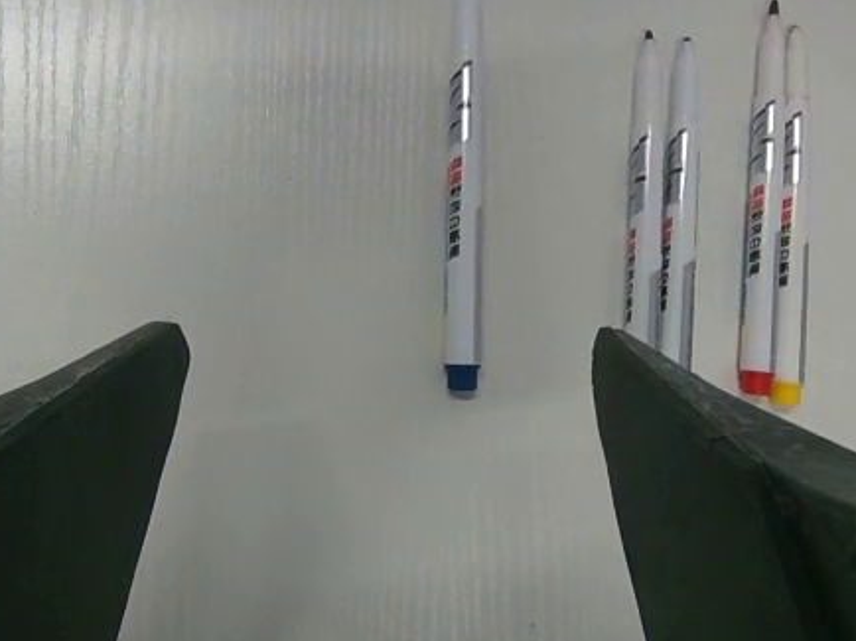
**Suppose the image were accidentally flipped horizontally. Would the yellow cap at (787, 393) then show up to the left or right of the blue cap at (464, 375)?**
left

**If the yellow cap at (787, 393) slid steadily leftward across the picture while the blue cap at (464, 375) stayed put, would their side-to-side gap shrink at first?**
yes

